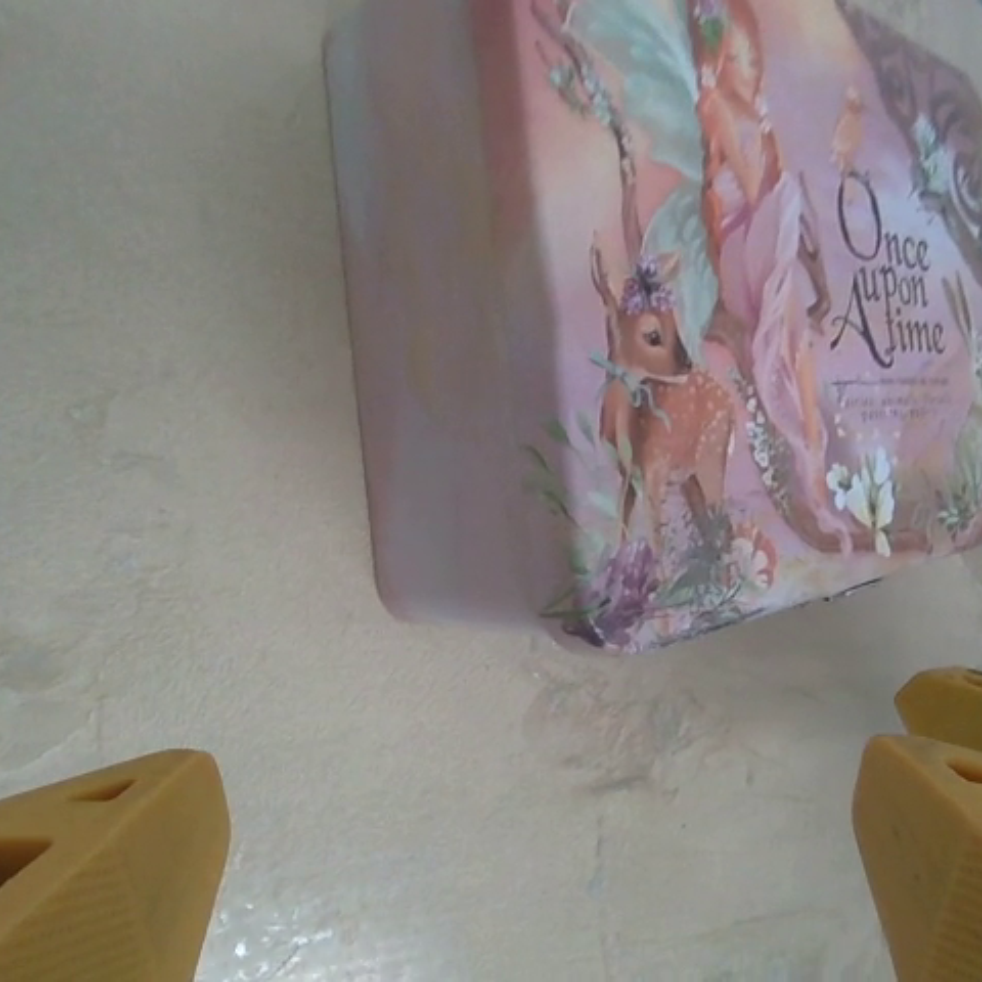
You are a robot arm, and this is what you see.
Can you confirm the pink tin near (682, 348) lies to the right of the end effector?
yes
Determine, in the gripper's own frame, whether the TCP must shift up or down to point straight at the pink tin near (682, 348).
up
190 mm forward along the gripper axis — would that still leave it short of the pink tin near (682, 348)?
no
